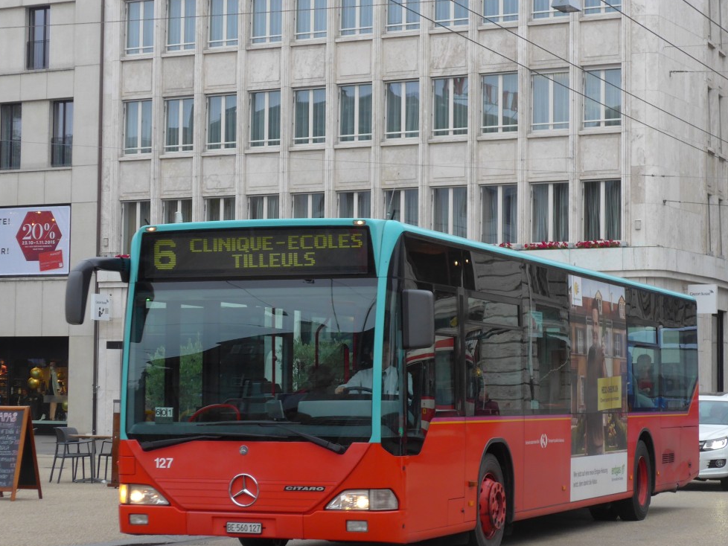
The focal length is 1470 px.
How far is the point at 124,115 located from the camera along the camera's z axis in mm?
44668

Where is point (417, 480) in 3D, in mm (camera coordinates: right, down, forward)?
(420, 1634, 11607)

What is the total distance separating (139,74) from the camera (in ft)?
146

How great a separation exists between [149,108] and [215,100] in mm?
2169

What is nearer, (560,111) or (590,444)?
(590,444)

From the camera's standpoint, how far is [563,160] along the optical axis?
130 feet

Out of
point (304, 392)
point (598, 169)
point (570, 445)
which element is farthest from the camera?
point (598, 169)

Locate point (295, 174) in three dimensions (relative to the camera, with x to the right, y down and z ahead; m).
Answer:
(-1.99, -2.85, 42.64)

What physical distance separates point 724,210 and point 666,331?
86.5ft

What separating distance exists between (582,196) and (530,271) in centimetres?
2544

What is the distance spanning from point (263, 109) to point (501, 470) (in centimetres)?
3056

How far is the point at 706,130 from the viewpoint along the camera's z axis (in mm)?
42875

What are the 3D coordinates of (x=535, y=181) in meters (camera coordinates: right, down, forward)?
(4.63, -2.46, 39.89)

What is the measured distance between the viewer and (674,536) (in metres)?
15.7

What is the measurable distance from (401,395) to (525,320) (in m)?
3.11

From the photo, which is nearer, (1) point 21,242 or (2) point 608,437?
(2) point 608,437

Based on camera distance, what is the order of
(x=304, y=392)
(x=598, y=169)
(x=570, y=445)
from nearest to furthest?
(x=304, y=392)
(x=570, y=445)
(x=598, y=169)

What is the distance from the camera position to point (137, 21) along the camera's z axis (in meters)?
44.8

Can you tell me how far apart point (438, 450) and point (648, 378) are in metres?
7.09

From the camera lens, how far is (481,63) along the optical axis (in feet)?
133

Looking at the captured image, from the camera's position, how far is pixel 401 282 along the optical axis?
11663 mm

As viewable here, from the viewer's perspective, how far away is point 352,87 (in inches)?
1656

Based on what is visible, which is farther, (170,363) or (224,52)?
(224,52)
